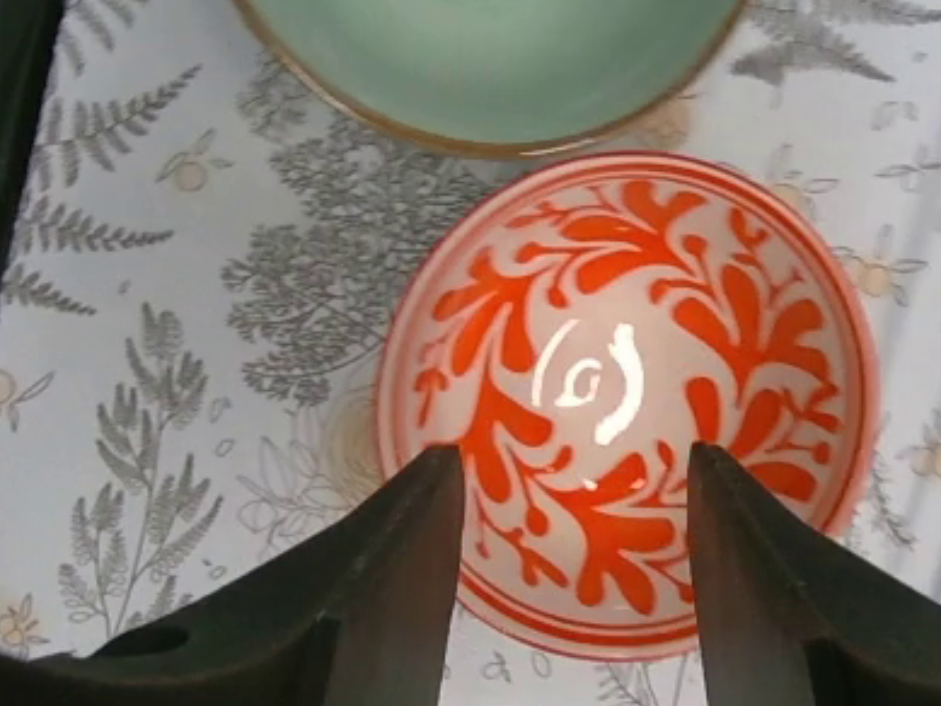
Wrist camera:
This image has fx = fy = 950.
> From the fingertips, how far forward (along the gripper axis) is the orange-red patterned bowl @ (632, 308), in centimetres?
The fingertips would draw level with the orange-red patterned bowl @ (632, 308) after a forward move of 8.9 centimetres.
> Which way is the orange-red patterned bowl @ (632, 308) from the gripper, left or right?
Relative to the end effector, the orange-red patterned bowl @ (632, 308) falls on the right.
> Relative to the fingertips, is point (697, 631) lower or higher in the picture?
Point (697, 631) is lower in the picture.
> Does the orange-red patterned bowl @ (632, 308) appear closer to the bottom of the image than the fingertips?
No.
